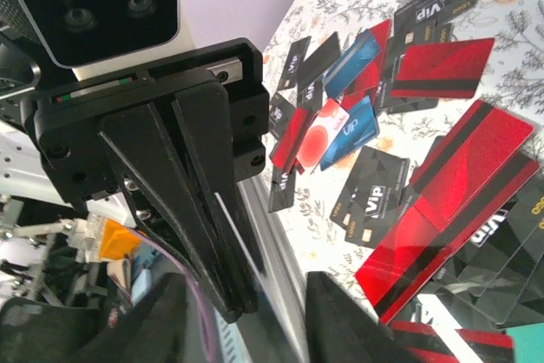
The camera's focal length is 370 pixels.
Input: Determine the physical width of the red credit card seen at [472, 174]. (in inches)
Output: About 2.6 inches.
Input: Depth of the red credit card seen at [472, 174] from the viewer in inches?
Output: About 10.8 inches.
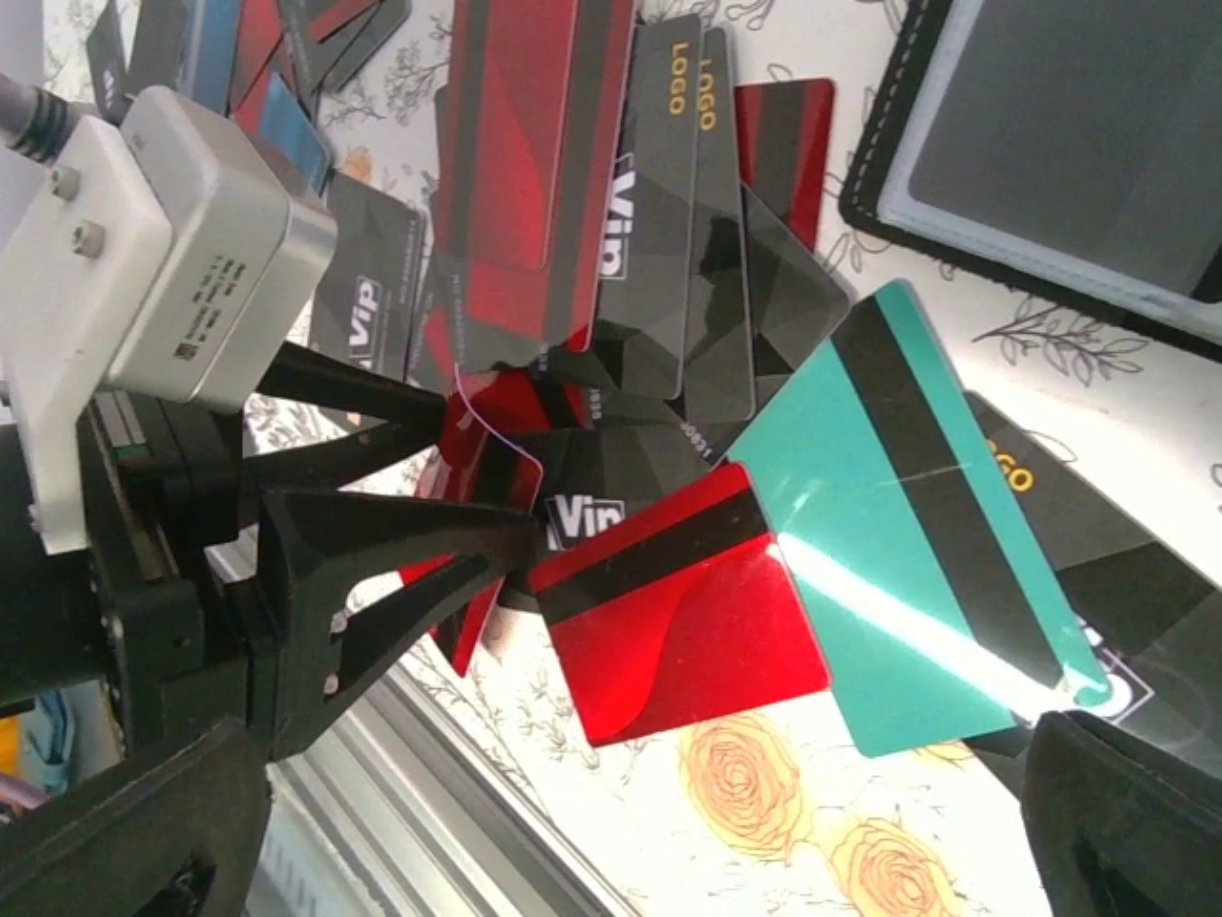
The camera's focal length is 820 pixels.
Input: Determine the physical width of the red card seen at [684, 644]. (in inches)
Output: About 2.1 inches.
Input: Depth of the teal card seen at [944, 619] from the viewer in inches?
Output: About 6.3 inches.
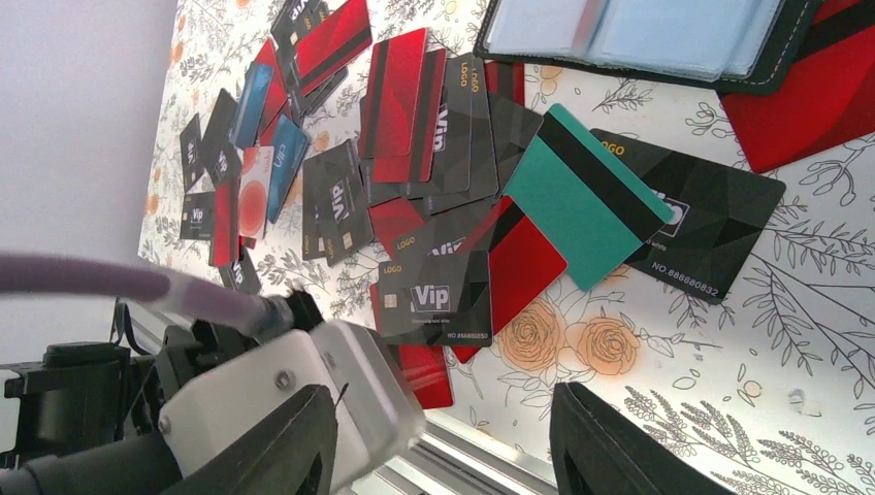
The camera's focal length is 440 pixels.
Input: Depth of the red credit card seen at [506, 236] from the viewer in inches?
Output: About 9.5 inches.
